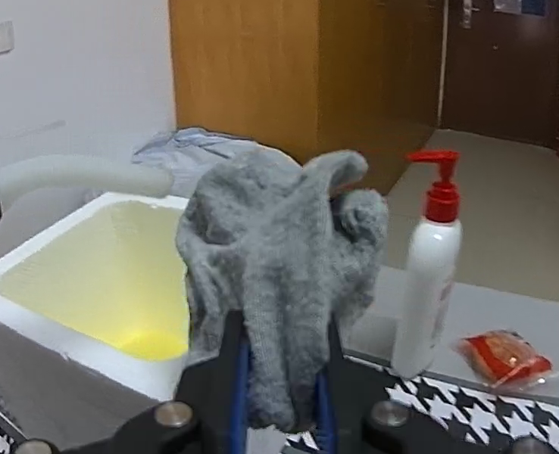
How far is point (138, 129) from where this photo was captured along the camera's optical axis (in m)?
1.557

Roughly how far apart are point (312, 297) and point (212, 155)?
4.798 feet

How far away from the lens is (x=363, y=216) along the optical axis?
120 mm

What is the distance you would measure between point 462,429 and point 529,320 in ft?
0.575

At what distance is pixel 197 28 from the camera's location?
1.508 meters

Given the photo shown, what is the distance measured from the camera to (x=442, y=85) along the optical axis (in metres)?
3.539

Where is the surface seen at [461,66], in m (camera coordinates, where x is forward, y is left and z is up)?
(3.393, -1.477, 1.288)

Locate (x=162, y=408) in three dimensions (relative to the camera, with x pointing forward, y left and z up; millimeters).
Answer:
(82, 22, -35)

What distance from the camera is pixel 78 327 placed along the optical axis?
32.7 cm

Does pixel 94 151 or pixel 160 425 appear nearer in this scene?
pixel 160 425

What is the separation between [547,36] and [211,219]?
3786 millimetres

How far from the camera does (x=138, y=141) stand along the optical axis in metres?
1.578

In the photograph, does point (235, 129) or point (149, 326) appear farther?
point (235, 129)

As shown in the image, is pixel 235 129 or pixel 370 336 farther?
pixel 235 129

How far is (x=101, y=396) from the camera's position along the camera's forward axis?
0.644ft

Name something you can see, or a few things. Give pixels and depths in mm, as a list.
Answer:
- grey cloth [279,250]: 126 mm
- red snack packet [506,356]: 370 mm

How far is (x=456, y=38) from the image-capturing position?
332.0cm

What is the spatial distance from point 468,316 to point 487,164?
2.830 m
